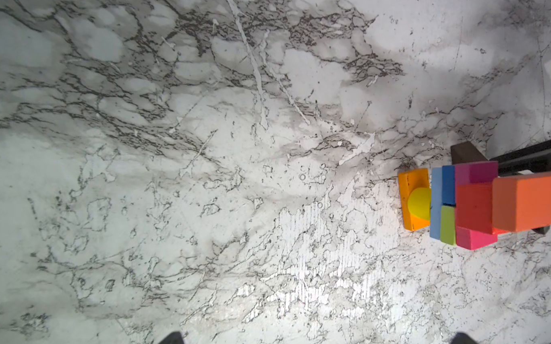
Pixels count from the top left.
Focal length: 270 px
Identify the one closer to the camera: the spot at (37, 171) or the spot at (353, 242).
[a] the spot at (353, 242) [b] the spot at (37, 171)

[b]

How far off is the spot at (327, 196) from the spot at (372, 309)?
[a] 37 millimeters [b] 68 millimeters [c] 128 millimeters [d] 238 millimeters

[c]

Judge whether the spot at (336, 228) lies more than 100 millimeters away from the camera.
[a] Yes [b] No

[a]

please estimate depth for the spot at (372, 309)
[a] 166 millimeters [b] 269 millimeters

[b]

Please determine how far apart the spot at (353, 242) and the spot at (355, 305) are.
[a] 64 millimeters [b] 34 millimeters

[a]

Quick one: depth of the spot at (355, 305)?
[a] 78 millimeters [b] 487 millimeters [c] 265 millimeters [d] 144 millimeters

[c]

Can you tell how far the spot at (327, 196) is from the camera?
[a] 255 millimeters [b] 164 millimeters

[a]

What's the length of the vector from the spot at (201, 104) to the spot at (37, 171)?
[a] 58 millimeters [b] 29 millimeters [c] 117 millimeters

[c]

